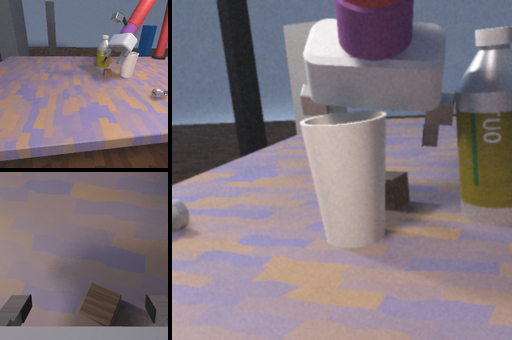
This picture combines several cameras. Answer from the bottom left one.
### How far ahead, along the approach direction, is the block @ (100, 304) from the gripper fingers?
29 millimeters.

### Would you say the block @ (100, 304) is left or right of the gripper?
Right, no doubt.

